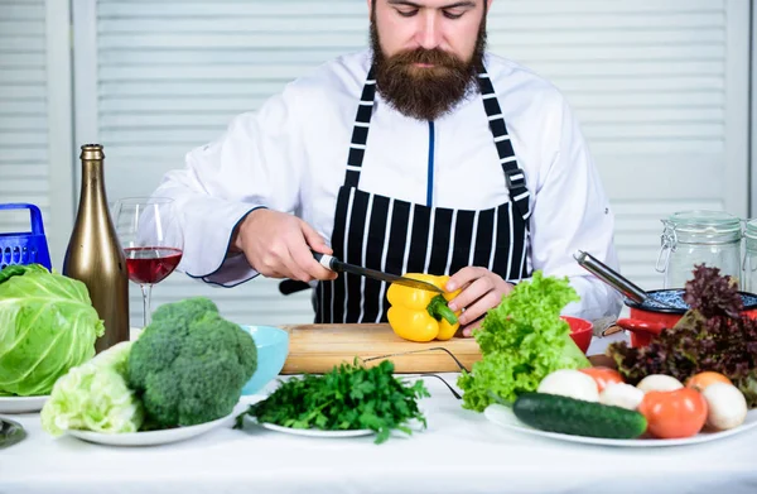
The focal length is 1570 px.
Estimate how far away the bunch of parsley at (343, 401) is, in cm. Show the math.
Endpoints: (250, 406), (425, 426)
Real size ≈ 19.4 cm
Apparent size = sqrt((425 - 250)^2 + (426 - 406)^2) = 176 px
Depth = focal length * real size / apparent size = 1570 * 19.4 / 176 = 173.1 cm
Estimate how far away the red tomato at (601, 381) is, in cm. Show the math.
Endpoints: (579, 371), (617, 371)
Real size ≈ 4.2 cm
Apparent size = 617 - 579 = 38 px
Depth = focal length * real size / apparent size = 1570 * 4.2 / 38 = 173.5 cm
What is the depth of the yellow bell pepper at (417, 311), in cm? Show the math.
Endpoints: (386, 292), (459, 292)
Real size ≈ 10.5 cm
Apparent size = 459 - 386 = 73 px
Depth = focal length * real size / apparent size = 1570 * 10.5 / 73 = 225.8 cm
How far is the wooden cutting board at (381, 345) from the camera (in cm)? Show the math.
Endpoints: (288, 348), (479, 348)
Real size ≈ 26.4 cm
Apparent size = 479 - 288 = 191 px
Depth = focal length * real size / apparent size = 1570 * 26.4 / 191 = 217.0 cm
